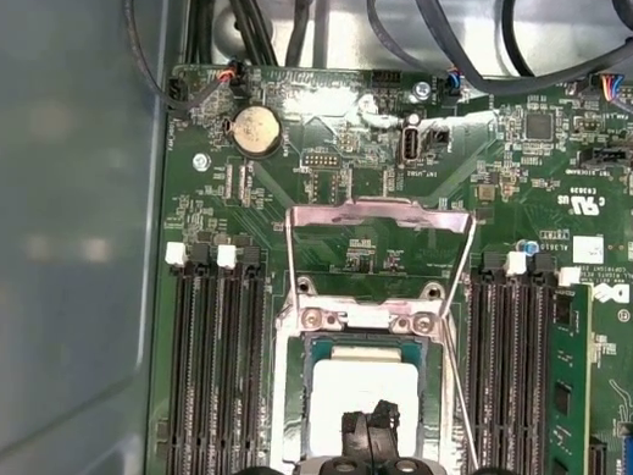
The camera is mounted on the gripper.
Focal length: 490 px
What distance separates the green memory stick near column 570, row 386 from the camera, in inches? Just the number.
7.1
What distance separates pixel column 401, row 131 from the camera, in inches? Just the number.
8.1
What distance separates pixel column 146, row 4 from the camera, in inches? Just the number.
7.6
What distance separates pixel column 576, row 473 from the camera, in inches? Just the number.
6.8
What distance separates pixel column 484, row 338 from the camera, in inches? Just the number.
7.9
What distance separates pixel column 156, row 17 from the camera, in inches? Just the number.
8.0
